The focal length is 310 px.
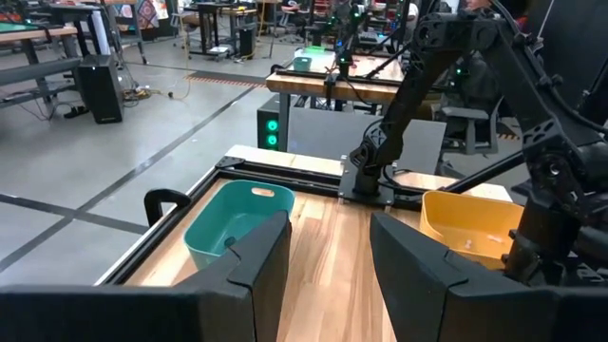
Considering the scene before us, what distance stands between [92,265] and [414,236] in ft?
6.410

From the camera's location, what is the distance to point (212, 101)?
401.4cm

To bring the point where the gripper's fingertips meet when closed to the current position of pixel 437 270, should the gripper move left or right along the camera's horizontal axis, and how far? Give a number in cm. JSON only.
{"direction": "right", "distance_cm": 1.8}

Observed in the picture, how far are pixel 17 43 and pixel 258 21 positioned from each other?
3962 millimetres

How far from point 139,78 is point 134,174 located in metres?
2.940

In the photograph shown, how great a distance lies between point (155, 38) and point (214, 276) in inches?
291.79

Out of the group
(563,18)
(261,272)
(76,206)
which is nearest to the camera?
(261,272)

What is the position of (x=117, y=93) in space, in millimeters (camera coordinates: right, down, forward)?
(-1974, -836, 3195)

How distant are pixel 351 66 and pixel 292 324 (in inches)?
68.62

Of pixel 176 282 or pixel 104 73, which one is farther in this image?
pixel 104 73

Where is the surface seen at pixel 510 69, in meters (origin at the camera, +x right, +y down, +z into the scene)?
(0.259, -0.131, 0.385)

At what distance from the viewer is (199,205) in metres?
0.669

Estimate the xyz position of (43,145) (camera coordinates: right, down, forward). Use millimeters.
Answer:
(-2363, -248, 2738)

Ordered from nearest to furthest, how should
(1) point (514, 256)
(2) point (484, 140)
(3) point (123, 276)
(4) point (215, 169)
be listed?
(1) point (514, 256), (3) point (123, 276), (4) point (215, 169), (2) point (484, 140)

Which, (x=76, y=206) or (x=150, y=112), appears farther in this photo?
(x=150, y=112)

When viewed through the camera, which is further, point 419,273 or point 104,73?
point 104,73

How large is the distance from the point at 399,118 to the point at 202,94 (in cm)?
407.5

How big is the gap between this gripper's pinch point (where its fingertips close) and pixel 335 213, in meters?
0.583

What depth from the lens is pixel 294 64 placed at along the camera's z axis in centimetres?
197.1

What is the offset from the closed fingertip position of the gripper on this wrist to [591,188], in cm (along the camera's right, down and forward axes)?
(30.1, -0.3, 22.2)

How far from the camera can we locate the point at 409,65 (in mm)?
528

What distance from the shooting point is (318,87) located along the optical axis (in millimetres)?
1695

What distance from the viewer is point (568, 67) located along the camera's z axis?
276.6cm

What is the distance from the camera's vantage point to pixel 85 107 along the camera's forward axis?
11.224ft

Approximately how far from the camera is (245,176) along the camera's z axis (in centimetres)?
76.7

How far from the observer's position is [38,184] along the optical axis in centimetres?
221.6

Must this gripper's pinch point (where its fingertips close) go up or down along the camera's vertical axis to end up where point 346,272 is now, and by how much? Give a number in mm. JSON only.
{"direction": "down", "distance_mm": 154}
